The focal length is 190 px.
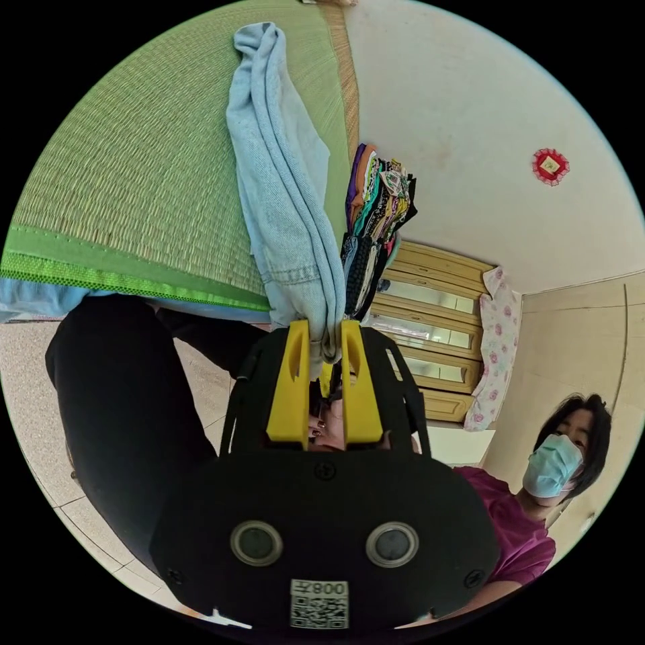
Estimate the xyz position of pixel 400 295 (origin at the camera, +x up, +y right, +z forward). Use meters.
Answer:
(0.402, 0.913, 2.194)

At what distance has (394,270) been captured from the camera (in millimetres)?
2124

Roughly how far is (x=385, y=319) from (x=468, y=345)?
117.4 centimetres

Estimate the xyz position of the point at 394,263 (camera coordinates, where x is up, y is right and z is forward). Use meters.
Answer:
(0.783, 0.831, 2.109)

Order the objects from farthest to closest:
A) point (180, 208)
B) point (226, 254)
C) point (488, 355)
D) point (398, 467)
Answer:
1. point (488, 355)
2. point (226, 254)
3. point (180, 208)
4. point (398, 467)

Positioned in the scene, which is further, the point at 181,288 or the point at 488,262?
the point at 488,262

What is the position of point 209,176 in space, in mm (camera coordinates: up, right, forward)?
(178, -136, 151)

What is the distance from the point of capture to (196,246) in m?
0.171

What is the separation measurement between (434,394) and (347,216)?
2156 mm

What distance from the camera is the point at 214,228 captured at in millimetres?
190

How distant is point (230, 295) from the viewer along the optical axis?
0.247 meters

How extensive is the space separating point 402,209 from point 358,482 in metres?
1.217

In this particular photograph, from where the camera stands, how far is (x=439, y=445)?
196.5 centimetres

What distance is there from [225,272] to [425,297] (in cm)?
236.5

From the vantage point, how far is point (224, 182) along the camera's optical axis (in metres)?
0.176

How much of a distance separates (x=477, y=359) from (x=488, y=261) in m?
1.285

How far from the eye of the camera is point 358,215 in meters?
1.037

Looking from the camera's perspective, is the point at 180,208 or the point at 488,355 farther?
the point at 488,355

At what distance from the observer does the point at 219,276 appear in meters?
0.217

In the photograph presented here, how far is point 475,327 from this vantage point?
1963 millimetres

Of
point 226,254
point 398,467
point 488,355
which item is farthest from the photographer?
point 488,355

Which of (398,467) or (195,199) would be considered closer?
(398,467)

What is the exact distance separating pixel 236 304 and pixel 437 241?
2.407m
